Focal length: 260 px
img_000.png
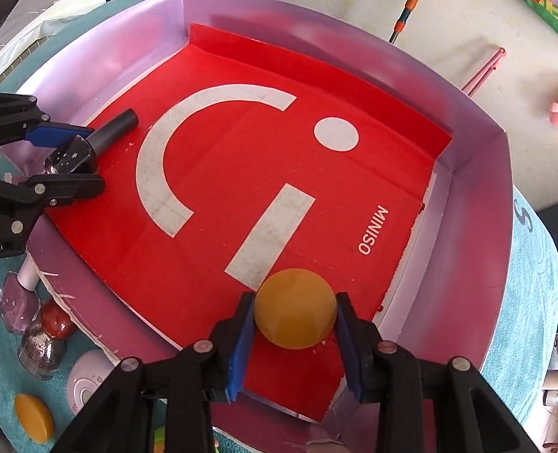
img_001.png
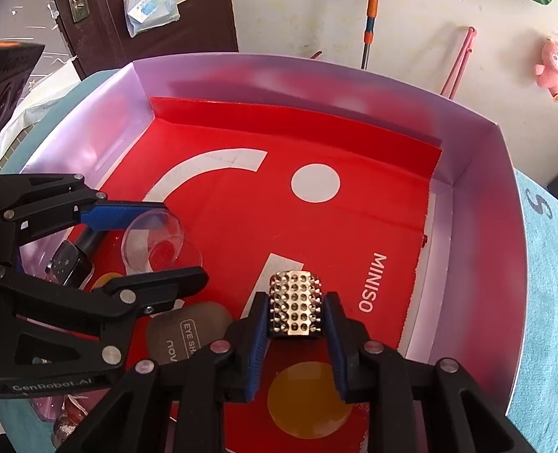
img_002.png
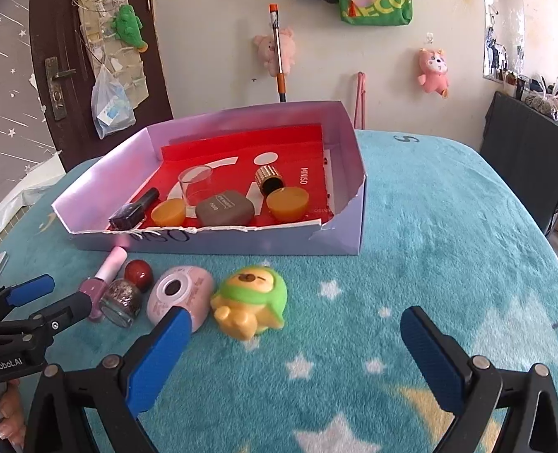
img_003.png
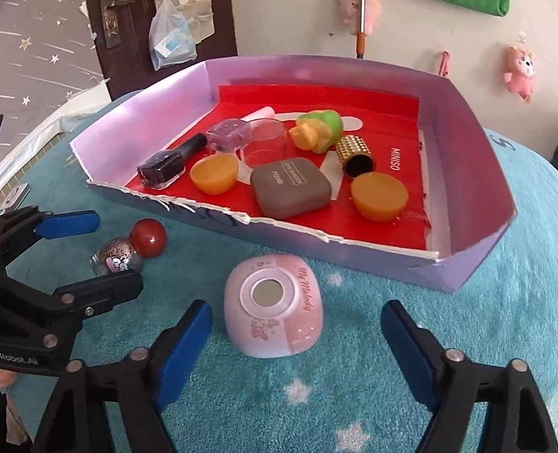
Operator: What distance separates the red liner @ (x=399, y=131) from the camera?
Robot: Around 22.5 cm
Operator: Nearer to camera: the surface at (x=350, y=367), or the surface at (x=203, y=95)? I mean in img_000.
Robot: The surface at (x=350, y=367)
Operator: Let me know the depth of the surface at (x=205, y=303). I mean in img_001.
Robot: Around 11.8 cm
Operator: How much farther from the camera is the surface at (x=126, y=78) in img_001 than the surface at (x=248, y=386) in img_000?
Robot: 7.6 cm
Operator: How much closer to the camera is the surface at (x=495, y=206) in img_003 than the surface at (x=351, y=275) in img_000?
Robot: 5.1 cm
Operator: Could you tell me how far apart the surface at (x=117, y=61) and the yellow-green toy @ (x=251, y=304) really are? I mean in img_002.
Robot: Around 121.6 cm
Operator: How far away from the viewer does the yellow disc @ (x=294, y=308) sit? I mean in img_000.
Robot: Around 10.7 cm
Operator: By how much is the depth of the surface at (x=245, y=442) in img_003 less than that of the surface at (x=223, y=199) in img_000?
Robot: 6.4 cm
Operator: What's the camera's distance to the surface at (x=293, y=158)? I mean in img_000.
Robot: Around 16.0 cm
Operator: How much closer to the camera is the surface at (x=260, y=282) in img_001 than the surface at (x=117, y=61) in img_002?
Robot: 62.8 cm
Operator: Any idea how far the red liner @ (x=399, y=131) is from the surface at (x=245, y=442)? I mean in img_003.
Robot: Around 27.8 cm
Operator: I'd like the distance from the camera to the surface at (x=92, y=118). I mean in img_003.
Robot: Around 45.0 cm
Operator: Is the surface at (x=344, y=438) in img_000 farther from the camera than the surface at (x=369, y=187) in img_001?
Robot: No
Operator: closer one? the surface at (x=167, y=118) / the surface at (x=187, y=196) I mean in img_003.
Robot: The surface at (x=187, y=196)
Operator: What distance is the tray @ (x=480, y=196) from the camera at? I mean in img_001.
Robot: Around 11.1 cm
